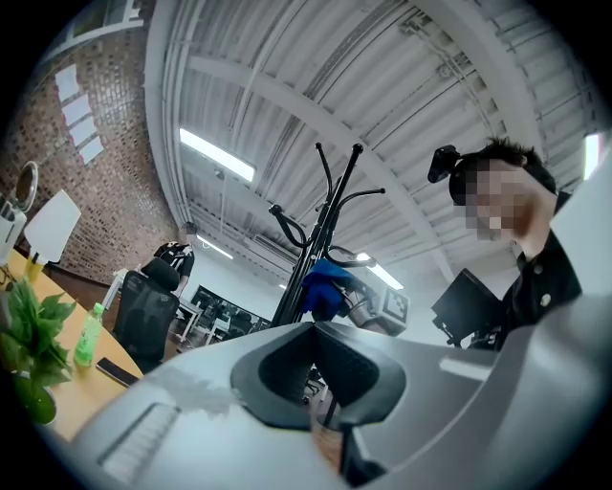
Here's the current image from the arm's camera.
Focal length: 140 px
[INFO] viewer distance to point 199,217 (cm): 324.0
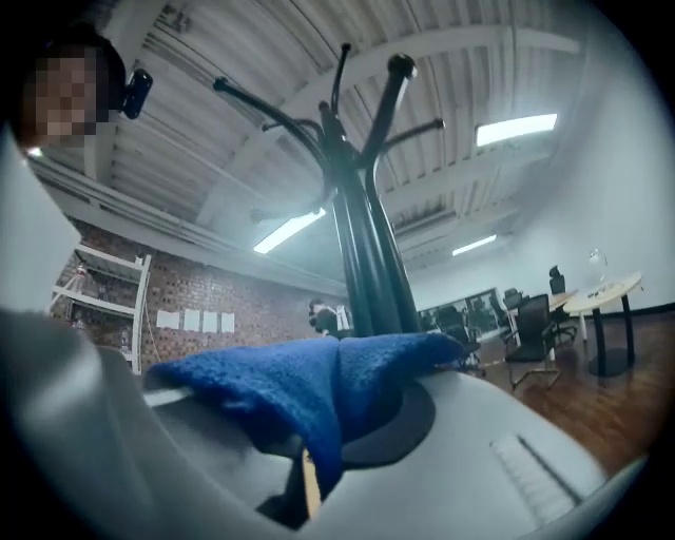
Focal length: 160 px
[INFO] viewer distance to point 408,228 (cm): 292.4
